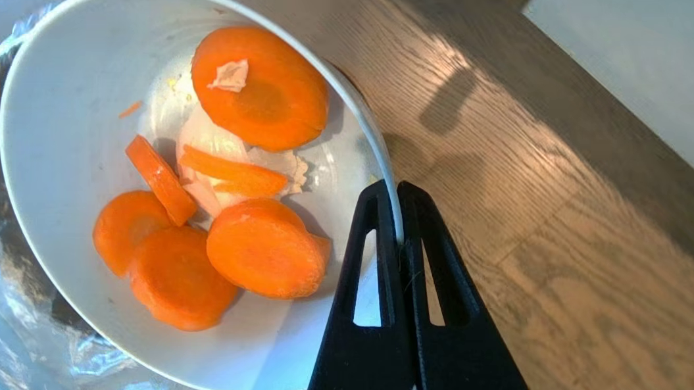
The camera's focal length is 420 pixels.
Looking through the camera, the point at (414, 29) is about 48.2cm away.
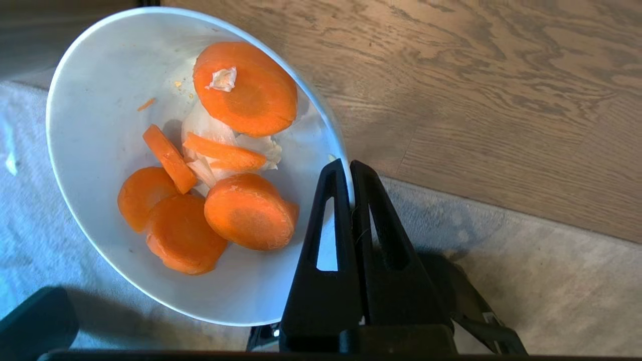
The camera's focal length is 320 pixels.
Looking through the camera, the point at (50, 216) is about 76.6cm away.
